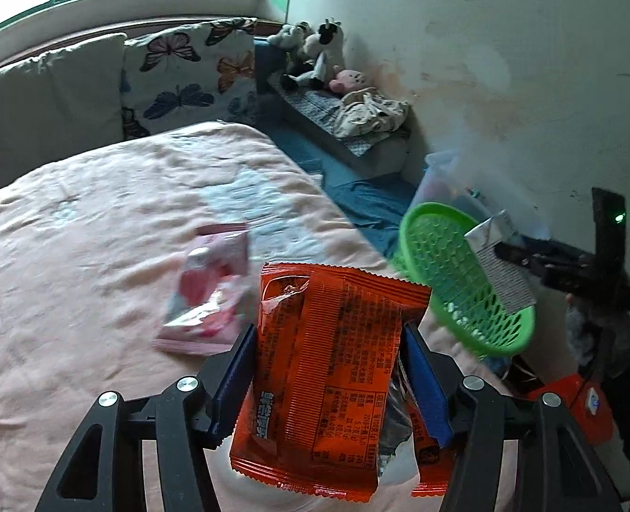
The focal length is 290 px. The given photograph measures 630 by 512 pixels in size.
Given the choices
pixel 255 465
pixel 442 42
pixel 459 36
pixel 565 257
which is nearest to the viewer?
pixel 255 465

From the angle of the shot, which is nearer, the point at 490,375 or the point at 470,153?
the point at 490,375

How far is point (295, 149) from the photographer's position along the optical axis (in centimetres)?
107.2

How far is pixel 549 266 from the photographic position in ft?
0.633

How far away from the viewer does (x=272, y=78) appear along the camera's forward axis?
1.133m

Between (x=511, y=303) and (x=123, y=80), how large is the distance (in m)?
1.165

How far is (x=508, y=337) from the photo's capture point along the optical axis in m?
0.359

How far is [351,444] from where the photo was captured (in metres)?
0.086

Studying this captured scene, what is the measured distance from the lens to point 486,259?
27.5cm

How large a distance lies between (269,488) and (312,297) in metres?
0.160

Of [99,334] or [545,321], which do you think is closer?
[99,334]

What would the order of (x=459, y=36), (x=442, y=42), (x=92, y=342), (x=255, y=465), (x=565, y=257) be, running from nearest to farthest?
(x=255, y=465) < (x=92, y=342) < (x=565, y=257) < (x=459, y=36) < (x=442, y=42)

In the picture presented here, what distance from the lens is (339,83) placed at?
3.382ft

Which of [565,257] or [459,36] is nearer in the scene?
[565,257]

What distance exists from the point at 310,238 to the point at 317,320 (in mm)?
226

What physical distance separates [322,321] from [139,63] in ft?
3.525

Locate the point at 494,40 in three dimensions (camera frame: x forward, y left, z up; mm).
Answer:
(621, -602, 743)

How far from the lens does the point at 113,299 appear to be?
0.212 meters

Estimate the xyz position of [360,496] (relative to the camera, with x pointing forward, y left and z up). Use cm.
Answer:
(7.7, -1.5, -8.8)

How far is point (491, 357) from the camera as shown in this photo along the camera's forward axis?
280mm

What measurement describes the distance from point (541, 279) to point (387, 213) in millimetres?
743

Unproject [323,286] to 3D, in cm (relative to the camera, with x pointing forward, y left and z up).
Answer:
(11.3, -0.3, -1.2)

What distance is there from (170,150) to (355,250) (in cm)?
30.2
